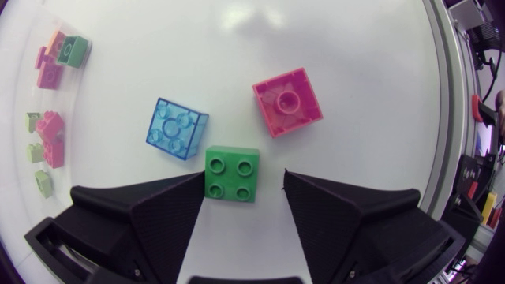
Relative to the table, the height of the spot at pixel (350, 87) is 0 inches.
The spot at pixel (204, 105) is 0 inches above the table.
